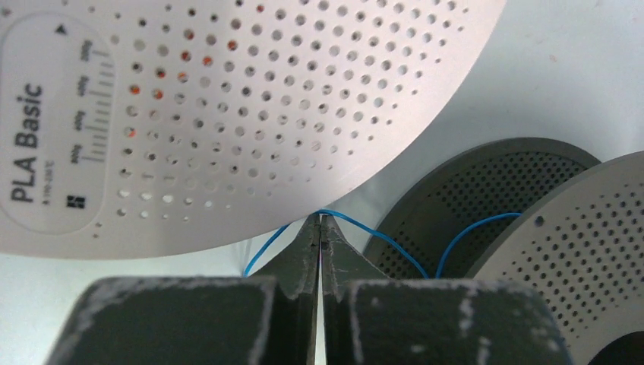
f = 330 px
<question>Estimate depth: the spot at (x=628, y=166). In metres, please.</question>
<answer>~0.107 m</answer>
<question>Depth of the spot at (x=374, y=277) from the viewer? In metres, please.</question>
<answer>~0.083 m</answer>
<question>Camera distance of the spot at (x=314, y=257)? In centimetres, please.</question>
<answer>~9.6 cm</answer>
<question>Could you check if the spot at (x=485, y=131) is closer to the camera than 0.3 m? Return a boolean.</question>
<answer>true</answer>
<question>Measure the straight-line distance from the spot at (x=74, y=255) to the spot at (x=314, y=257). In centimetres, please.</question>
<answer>~5.8 cm</answer>
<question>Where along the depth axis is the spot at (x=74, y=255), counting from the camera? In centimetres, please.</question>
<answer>~7.2 cm</answer>
